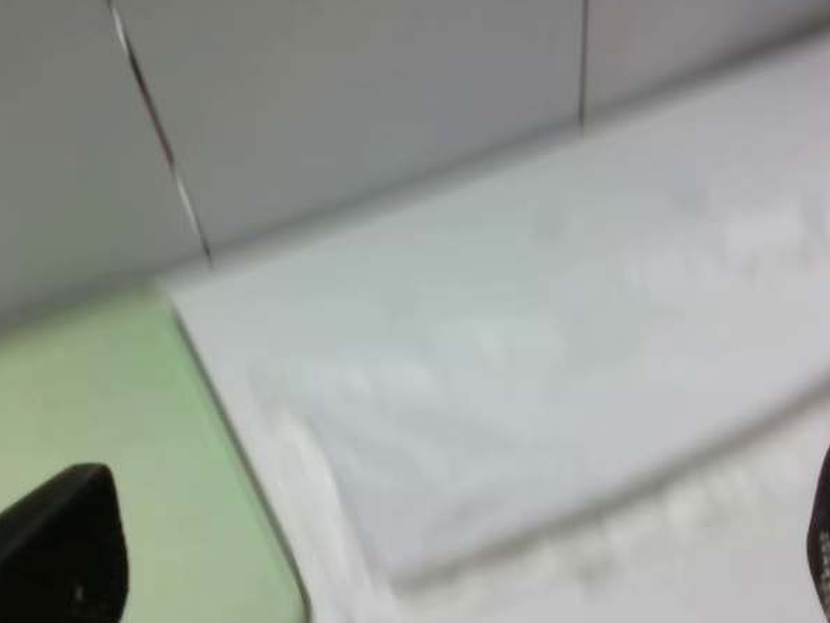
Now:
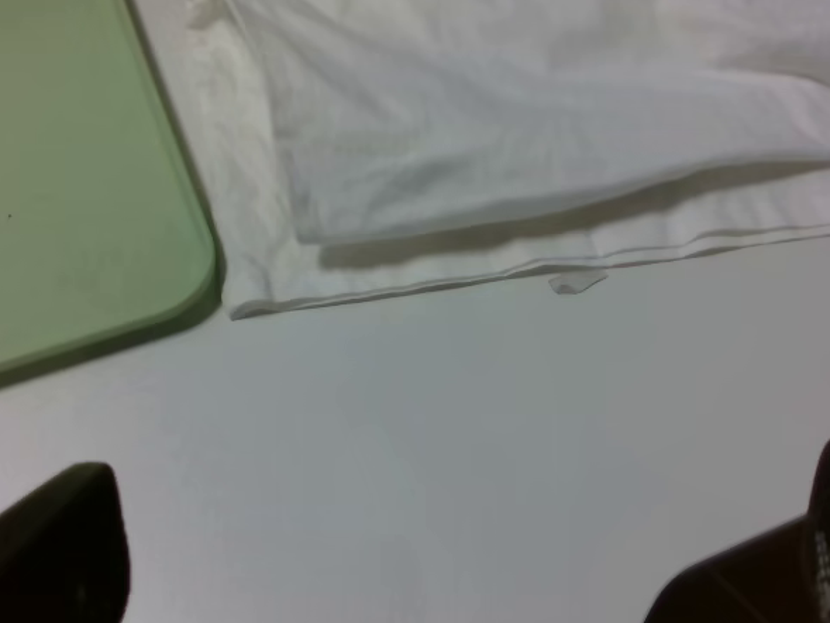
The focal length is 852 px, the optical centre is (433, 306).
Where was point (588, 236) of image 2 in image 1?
[602, 531]
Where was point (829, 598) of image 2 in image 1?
on the gripper
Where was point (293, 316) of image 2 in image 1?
out of view
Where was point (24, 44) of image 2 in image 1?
[140, 455]
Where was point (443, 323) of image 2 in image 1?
out of view
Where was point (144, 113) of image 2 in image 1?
[237, 494]
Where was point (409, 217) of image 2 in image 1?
[454, 544]
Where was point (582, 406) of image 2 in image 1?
out of view
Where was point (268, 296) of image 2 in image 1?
out of view
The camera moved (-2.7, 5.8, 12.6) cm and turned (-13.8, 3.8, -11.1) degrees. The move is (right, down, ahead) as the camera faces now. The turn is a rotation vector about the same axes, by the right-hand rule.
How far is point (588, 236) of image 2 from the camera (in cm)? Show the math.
Same point in image 1: (602, 531)
Lens distortion: small
Corrected for the turn = (602, 531) rotated by (13.8, -3.8, 11.1) degrees = (514, 342)
Parallax in y = 342 − 236 = 106 px
Pixels from centre = 342 − 306 = 36 px
Depth = (focal length × move down − pixels from centre × move ahead) ÷ parallax = (852 × 5.8 − 36 × 12.6) ÷ 106 = (4941.6 − 453.6) ÷ 106 = 4488 ÷ 106 = 42.3 cm
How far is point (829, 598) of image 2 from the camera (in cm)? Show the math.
Same point in image 1: it moves with the camera, so can't triangulate
Estimated depth ≈ 9.5 cm
